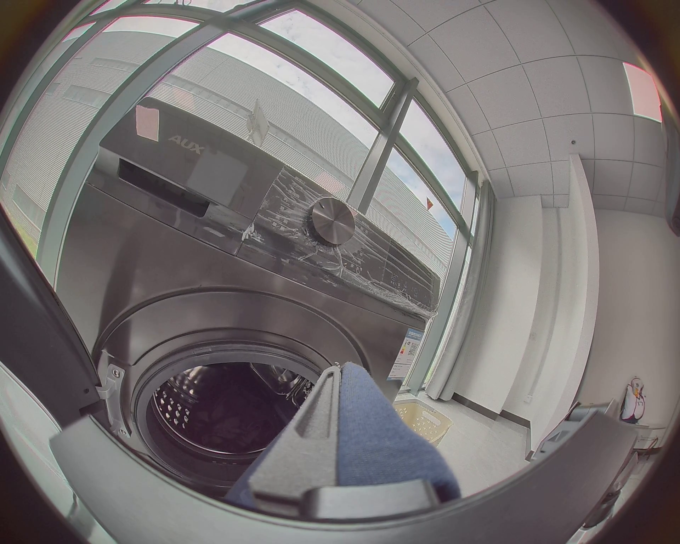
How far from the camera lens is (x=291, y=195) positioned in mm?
192

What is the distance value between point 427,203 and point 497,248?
1.339 m

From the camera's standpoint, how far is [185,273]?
14.9 centimetres

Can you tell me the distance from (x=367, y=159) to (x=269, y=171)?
120.3 centimetres

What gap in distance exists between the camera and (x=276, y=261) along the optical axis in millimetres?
190

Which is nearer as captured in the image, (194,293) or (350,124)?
(194,293)

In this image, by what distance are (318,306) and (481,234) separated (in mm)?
2491

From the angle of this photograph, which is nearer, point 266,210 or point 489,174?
point 266,210

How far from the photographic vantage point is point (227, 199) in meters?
0.154

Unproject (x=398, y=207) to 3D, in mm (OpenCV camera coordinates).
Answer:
(455, -495, 1337)

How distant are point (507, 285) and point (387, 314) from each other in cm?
242.3

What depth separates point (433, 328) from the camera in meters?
1.770

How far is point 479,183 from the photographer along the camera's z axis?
206.6 centimetres

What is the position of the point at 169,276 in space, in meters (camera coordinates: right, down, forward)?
(-0.167, 0.005, 0.141)

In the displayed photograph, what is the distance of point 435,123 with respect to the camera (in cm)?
144.2

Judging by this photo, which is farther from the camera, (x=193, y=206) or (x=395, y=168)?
(x=395, y=168)

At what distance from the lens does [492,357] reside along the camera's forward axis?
158.6cm

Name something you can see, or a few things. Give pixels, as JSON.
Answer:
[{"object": "cloth", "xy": [376, 431]}]
